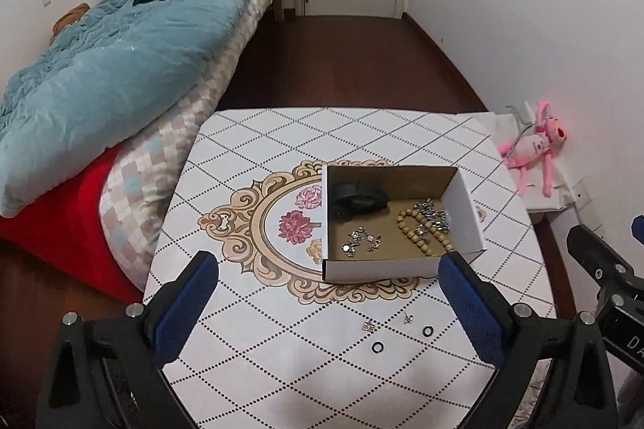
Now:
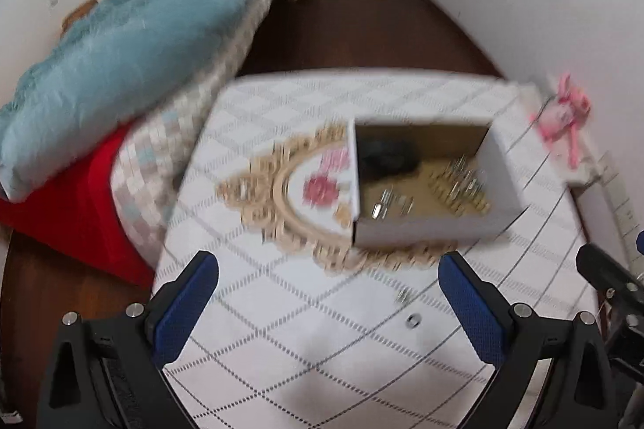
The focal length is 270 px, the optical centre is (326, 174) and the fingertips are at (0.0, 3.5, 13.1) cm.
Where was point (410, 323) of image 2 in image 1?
[375, 349]
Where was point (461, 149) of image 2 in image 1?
[428, 190]
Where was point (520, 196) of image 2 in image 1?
[482, 236]
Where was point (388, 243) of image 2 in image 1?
[355, 279]
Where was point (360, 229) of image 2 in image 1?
[329, 267]
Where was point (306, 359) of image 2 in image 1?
[281, 379]
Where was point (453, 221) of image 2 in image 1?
[418, 258]
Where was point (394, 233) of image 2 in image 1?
[362, 270]
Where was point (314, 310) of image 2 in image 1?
[288, 335]
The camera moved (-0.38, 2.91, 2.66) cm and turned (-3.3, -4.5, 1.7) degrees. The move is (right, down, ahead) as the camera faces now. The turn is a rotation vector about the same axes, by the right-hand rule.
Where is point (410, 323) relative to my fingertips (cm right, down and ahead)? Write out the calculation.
Match in image 1: (375, 349)
Lens distortion: too large to triangulate
Estimated depth ≈ 23.0 cm
Right of the camera ≈ 8.4 cm
Down from the camera ≈ 14.8 cm
From the fingertips = (right, down, depth) − fingertips = (8.4, 14.8, 23.0) − (0.0, 3.5, 13.1) = (8.4, 11.3, 9.9) cm
Would closing now pinch that exact spot? no
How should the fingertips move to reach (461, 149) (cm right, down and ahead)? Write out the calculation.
Match in image 1: (428, 190)
Lens distortion: too large to triangulate
Estimated depth ≈ 31.9 cm
Right of the camera ≈ 17.5 cm
Down from the camera ≈ -3.3 cm
From the fingertips = (right, down, depth) − fingertips = (17.5, -3.3, 31.9) − (0.0, 3.5, 13.1) = (17.5, -6.8, 18.8) cm
Would closing now pinch that exact spot? no
